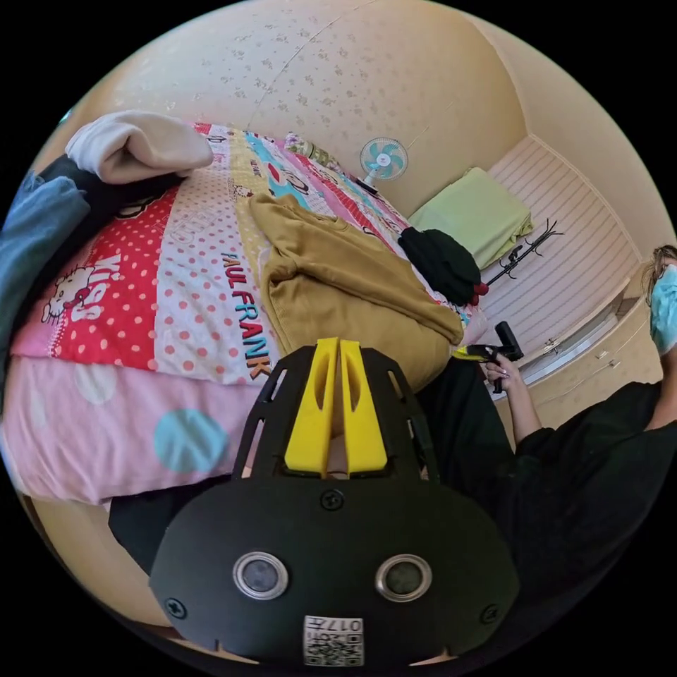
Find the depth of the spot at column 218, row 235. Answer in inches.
about 9.6 inches
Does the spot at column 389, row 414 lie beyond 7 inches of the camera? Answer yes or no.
no
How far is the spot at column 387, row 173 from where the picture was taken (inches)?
about 50.2 inches
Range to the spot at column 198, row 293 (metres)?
about 0.181 metres
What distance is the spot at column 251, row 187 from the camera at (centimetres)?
about 37.9 centimetres
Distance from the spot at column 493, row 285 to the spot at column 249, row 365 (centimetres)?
about 291.1 centimetres
